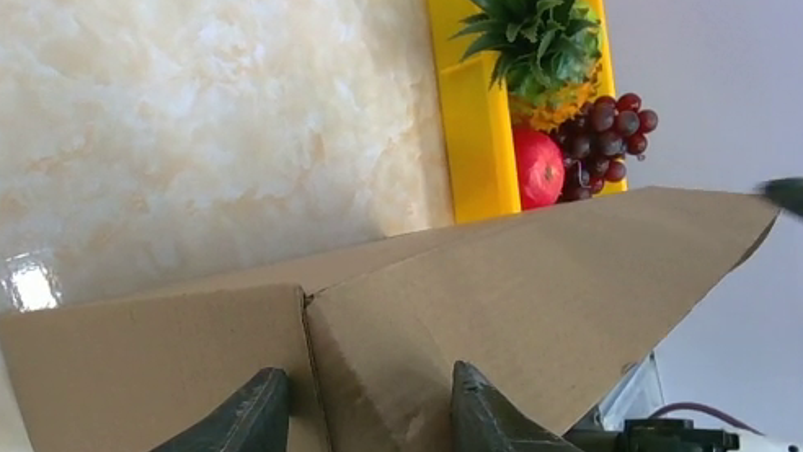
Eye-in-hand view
How much lateral travel brings the tool tip in line with the fruit tray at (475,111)? Tell me briefly.
Answer:
Just about 0.082 m right.
Quick one: fingertip distance to the cardboard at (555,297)? Answer in a sentence.
Answer:
I'd put it at 0.075 m.
Should the end effector go left or right so it's aligned with the small pineapple at (529,20)? Tell me briefly.
Answer:
Right.
